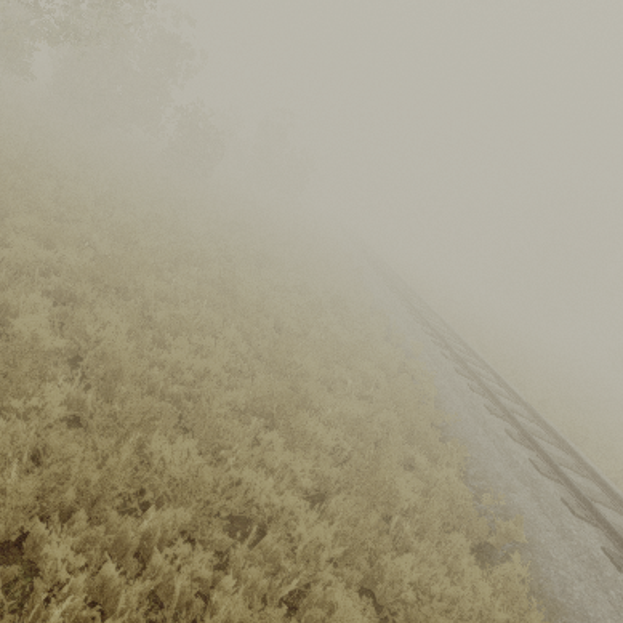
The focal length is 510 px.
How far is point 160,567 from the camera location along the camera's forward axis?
4250mm

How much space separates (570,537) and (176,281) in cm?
845

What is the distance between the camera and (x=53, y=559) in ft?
12.1

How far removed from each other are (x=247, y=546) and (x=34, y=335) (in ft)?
10.6

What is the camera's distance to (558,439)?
13.2 m

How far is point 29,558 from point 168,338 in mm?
3762

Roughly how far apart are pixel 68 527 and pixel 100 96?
2578 cm

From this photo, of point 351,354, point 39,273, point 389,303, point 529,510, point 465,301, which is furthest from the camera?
point 465,301

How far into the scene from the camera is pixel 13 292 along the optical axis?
275 inches

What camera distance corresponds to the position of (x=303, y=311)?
13655 mm

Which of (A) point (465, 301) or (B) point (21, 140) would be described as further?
(A) point (465, 301)

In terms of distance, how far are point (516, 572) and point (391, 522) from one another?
155 centimetres

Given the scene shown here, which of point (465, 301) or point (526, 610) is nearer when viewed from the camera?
point (526, 610)

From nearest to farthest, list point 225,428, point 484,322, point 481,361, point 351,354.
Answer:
point 225,428 < point 351,354 < point 481,361 < point 484,322

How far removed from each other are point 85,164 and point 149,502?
46.5 ft

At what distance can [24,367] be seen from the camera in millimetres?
4966

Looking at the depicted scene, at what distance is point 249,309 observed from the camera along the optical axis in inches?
423

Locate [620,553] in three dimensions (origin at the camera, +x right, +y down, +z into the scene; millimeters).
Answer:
(4878, 3809, 8620)

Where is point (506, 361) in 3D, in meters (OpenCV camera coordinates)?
(8.82, 2.19, 23.96)

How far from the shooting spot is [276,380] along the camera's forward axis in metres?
8.56

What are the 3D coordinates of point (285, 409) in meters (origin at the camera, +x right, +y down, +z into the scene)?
(-0.37, 1.32, 7.09)

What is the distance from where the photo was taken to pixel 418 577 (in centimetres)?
581
